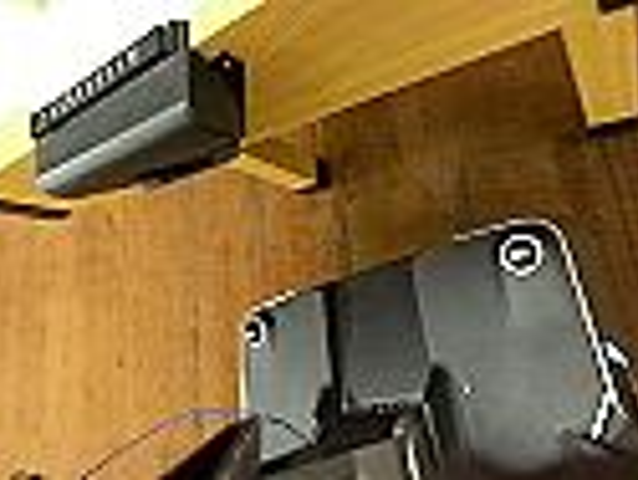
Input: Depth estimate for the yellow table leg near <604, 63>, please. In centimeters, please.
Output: Approx. 61.4 centimeters
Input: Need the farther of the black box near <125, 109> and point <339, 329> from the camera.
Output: Point <339, 329>
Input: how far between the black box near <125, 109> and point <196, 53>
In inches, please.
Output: Approx. 2.9 inches
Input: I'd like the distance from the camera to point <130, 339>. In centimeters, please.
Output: Approx. 174.2 centimeters
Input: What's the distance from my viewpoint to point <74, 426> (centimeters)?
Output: Approx. 192.1 centimeters
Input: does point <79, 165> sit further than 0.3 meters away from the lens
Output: Yes
